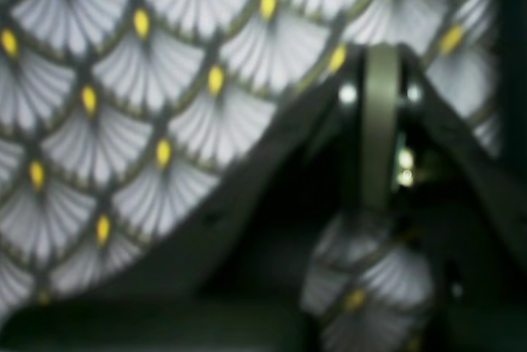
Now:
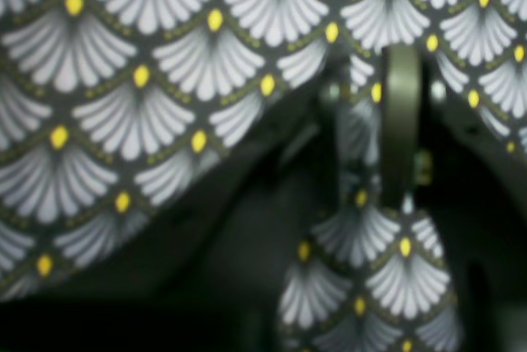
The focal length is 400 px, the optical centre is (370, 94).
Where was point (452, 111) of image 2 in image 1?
on the gripper
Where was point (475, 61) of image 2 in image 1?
[219, 164]
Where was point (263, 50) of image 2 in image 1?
out of view
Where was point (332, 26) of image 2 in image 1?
[32, 172]
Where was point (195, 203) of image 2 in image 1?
on the gripper
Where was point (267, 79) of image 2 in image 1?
out of view
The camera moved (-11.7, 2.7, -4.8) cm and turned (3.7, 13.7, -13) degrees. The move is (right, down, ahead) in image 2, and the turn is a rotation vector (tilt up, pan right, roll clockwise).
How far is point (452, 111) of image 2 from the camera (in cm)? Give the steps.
In image 1: it moves with the camera, so can't triangulate
Estimated depth ≈ 9.1 cm
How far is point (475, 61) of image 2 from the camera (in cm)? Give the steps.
In image 1: (219, 164)
Lens distortion: small
Corrected for the turn = (219, 164) rotated by (-3.7, -13.7, 13) degrees = (77, 149)
Disparity in x = 77 - 475 = -398 px
Pixels from centre = 77 - 370 = -293 px
Depth = (focal length · move right - pixels from centre · move ahead) / disparity = (400 · (-11.7) - (-293) · (-4.8)) / (-398) = (-4680 - 1406.4) / (-398) = -6086.4 / (-398) = 15.3 cm
